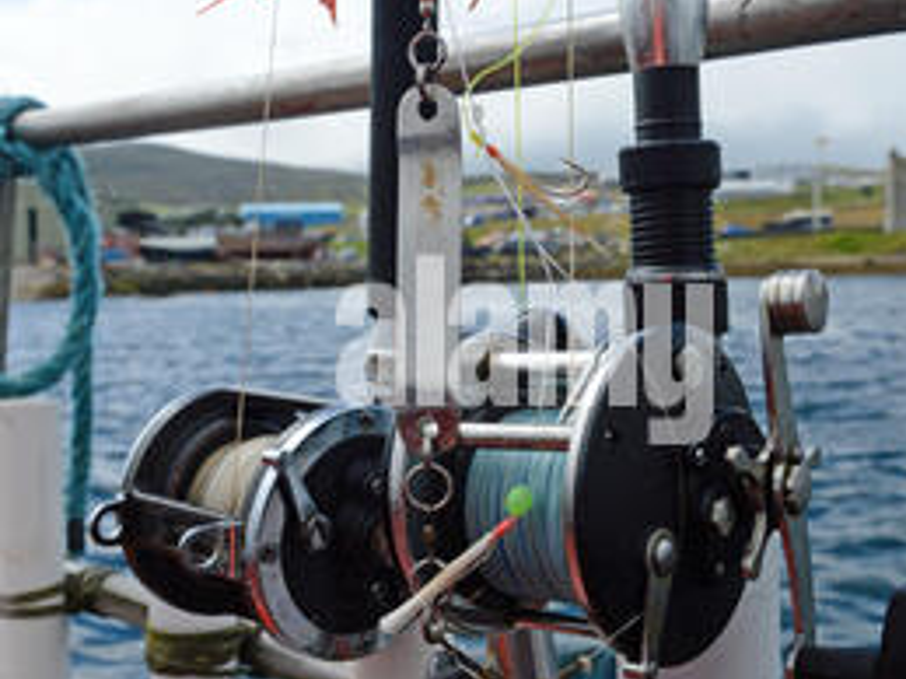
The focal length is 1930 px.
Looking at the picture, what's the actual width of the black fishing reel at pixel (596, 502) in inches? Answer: about 4.3 inches
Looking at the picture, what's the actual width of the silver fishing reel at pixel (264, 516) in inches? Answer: about 3.8 inches
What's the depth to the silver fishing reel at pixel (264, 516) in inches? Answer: about 24.1 inches
